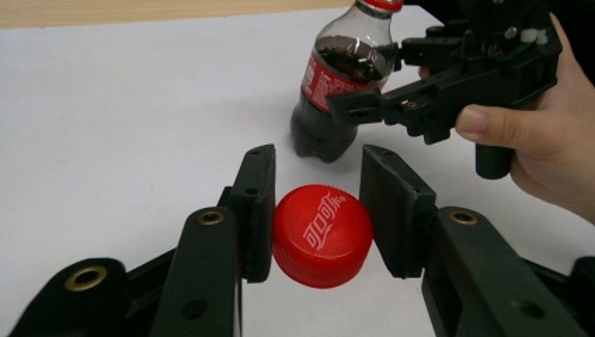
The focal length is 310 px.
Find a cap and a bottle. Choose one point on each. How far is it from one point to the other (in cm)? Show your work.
Cap: at (322, 235), depth ~ 9.1 cm
Bottle: at (343, 87), depth ~ 22.3 cm
Difference in the image plane ~ 8.3 cm
Depth difference = 22.3 - 9.1 = 13.2 cm
Distance = sqrt(difference in the image plane**2 + depth difference**2) = sqrt(8.3**2 + 13.2**2) = 15.6 cm
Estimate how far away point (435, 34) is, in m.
0.238
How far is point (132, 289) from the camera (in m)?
0.066
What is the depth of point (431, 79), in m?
0.190
